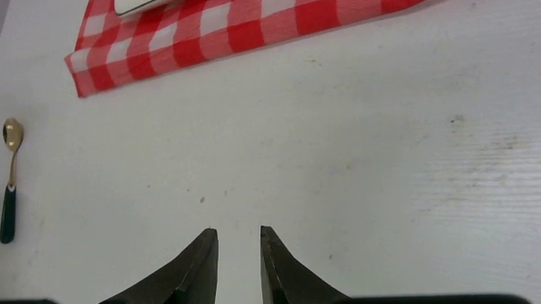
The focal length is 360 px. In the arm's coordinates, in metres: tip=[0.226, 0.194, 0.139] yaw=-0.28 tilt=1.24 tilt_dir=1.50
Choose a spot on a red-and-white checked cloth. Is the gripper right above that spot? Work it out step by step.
Red-and-white checked cloth: at (270, 5)
Spot straight below the gripper: (336, 260)
Offset right in the picture ≈ -0.026 m
Offset up in the picture ≈ 0.205 m
Picture right, in the arm's axes = (cos(yaw), sin(yaw)) = (cos(-0.28), sin(-0.28)) = (0.961, -0.276)
Picture up, in the arm's axes = (-sin(yaw), cos(yaw)) = (0.276, 0.961)
Move = offset right × picture right + offset up × picture up = -0.026 × (0.961, -0.276) + 0.205 × (0.276, 0.961) = (0.032, 0.204) m
New position = tip + move = (0.226, 0.194) + (0.032, 0.204) = (0.258, 0.398) m
Length of the move = √(0.032² + 0.204²) = 0.206 m
Lined up (within 0.02 m)? 0.206 ≥ 0.02, so no
